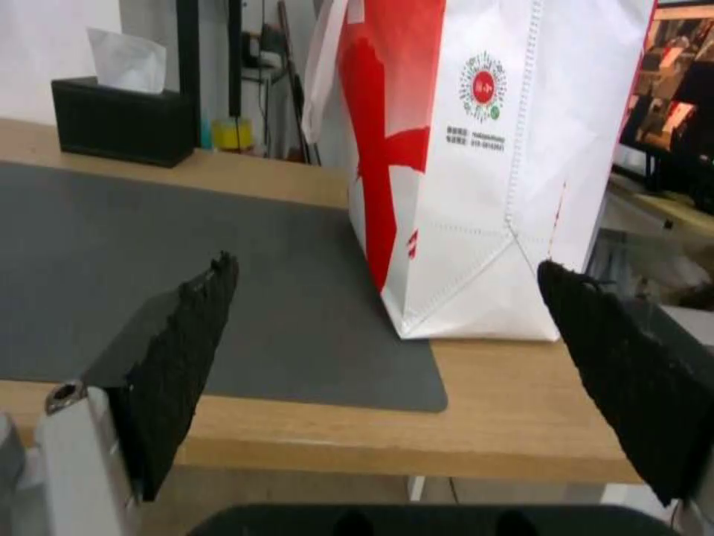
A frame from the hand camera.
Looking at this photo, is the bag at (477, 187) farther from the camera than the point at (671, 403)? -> Yep
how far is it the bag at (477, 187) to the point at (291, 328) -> 21.0 cm
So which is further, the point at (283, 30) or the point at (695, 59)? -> The point at (283, 30)
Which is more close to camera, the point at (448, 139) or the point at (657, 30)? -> The point at (448, 139)
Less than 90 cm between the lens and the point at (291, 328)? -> Yep
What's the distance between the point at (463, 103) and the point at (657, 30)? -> 141.5 cm
